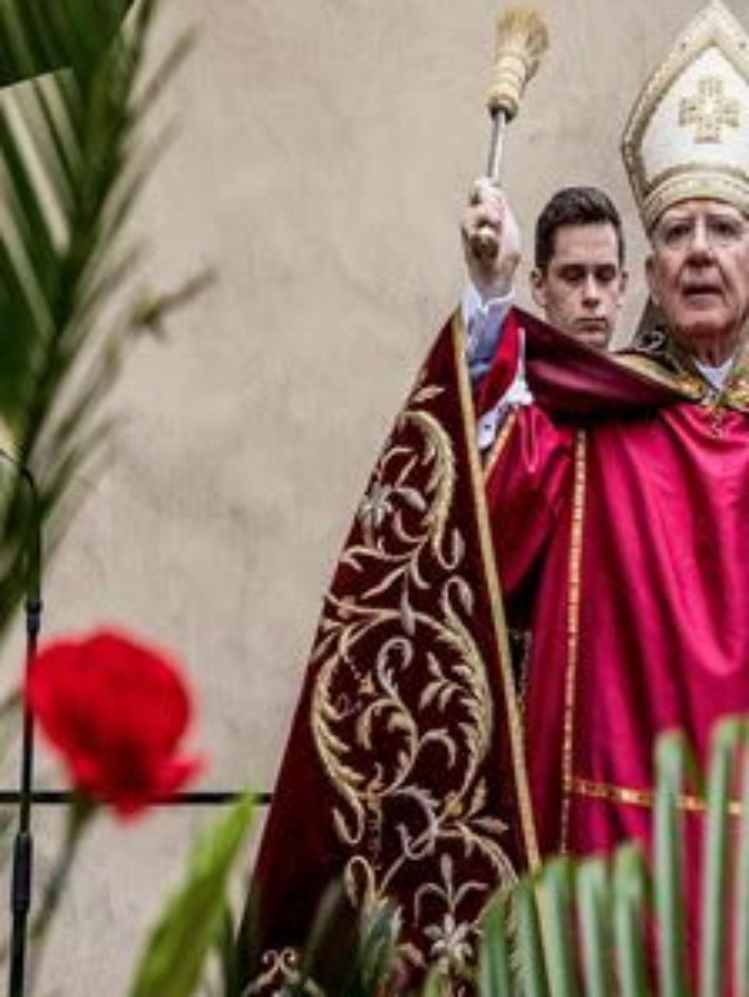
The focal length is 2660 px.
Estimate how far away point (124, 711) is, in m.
0.750
